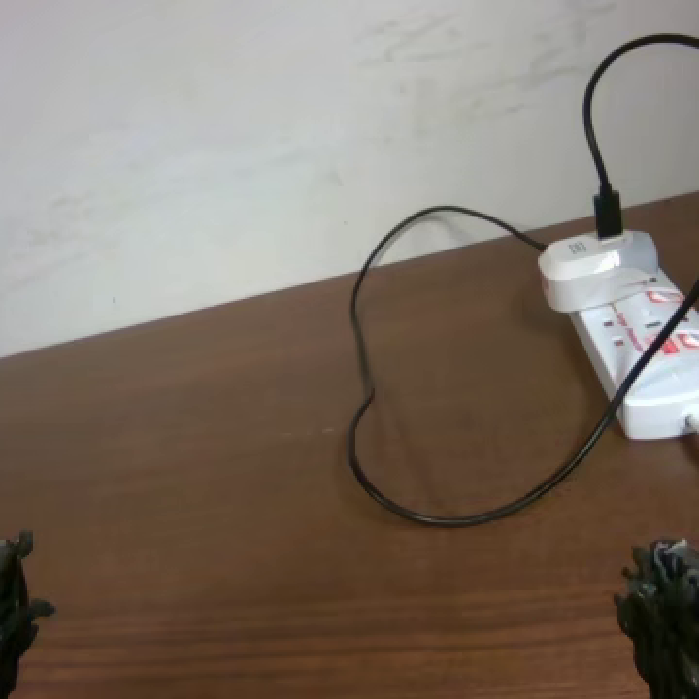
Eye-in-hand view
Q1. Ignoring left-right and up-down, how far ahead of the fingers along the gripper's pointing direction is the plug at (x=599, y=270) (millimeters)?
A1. 299

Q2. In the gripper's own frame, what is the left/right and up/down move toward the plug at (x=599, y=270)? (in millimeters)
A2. right 161, down 46

